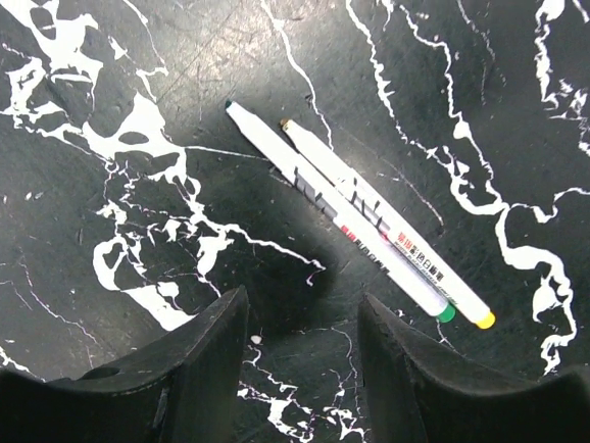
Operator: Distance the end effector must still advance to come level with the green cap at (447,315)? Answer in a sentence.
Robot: Looking down the gripper's axis, the fingertips are behind the green cap at (447,315) by 0.4 inches.
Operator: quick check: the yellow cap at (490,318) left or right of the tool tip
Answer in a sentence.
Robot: Relative to my fingers, the yellow cap at (490,318) is on my right.
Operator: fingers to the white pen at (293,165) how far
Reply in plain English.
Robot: Distance from the fingertips to the white pen at (293,165): 1.9 inches.
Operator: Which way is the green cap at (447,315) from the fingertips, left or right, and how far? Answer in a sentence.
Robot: The side-to-side move that centers the gripper on the green cap at (447,315) is 2.6 inches to the right.
